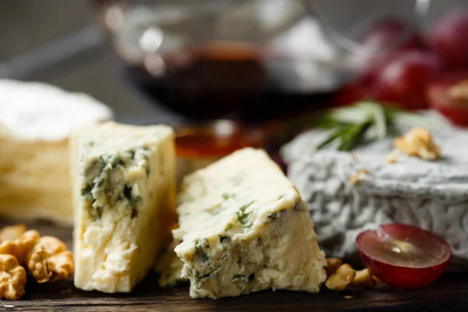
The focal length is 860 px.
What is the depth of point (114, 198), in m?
0.223
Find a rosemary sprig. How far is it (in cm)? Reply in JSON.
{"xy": [366, 124], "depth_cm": 27.4}
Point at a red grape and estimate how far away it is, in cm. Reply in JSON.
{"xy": [403, 255], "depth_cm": 22.1}
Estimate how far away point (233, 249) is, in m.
0.214
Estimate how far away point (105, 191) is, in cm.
22.3
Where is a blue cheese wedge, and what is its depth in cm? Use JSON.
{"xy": [119, 203], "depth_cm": 22.4}
